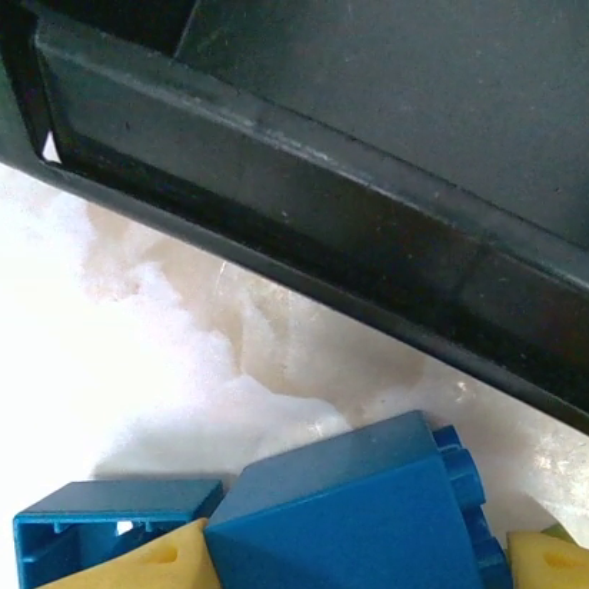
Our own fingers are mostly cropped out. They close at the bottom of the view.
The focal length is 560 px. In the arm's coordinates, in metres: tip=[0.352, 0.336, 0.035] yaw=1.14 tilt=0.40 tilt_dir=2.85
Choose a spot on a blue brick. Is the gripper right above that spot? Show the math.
Blue brick: at (346, 539)
Going straight down, the gripper lands at: (361, 561)
Error right in the picture ≈ -0.002 m
Error up in the picture ≈ 0.008 m
Picture right, in the arm's axes = (cos(yaw), sin(yaw)) = (cos(1.14), sin(1.14)) = (0.418, 0.909)
Picture up, in the arm's axes = (-sin(yaw), cos(yaw)) = (-0.909, 0.418)
Move = error right · picture right + error up · picture up = -0.002 · (0.418, 0.909) + 0.008 · (-0.909, 0.418) = (-0.008, 0.002) m
New position = tip + move = (0.352, 0.336) + (-0.008, 0.002) = (0.344, 0.338) m
Length of the move = √((-0.008)² + 0.002²) = 0.008 m
Lined up (within 0.02 m)? 0.008 < 0.02, so yes
